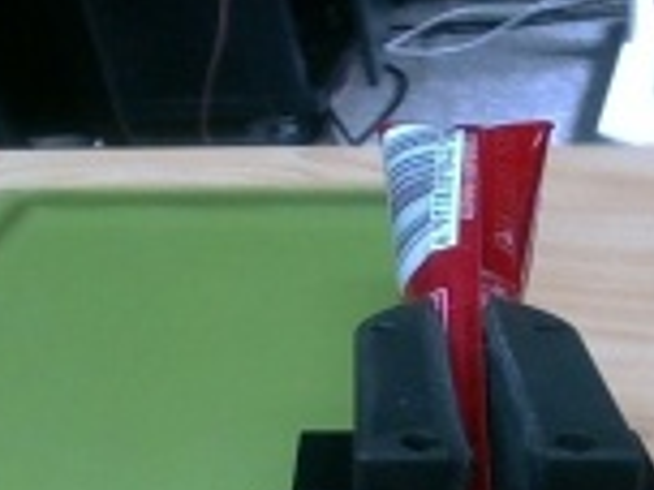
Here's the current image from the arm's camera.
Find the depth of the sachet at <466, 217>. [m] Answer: 0.13 meters
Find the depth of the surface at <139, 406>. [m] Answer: 0.18 meters
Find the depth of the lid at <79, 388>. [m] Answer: 0.19 meters
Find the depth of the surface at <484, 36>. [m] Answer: 2.03 meters
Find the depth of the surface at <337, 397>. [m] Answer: 0.17 meters
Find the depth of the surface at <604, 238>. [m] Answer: 0.40 meters
